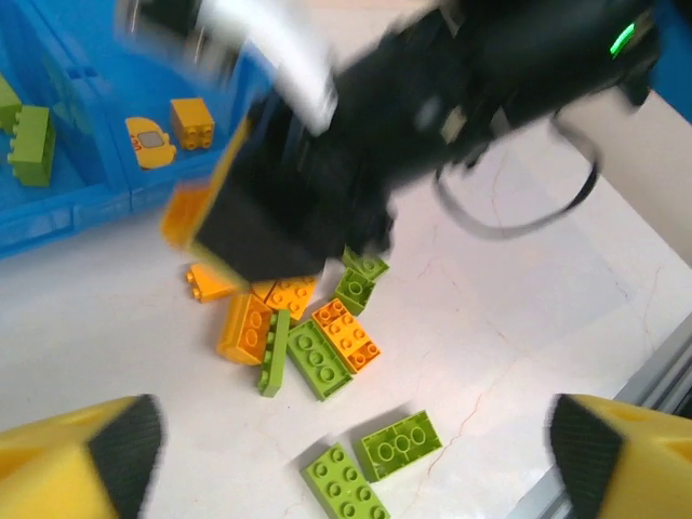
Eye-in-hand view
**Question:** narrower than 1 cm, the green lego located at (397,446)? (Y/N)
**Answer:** N

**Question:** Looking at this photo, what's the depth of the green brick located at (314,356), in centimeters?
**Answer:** 35.7 cm

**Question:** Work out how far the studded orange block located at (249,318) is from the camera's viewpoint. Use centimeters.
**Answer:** 33.3 cm

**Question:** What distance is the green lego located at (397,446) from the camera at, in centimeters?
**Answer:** 33.7 cm

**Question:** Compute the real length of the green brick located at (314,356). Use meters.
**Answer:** 0.062 m

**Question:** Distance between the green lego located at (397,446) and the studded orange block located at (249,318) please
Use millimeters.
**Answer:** 155 mm

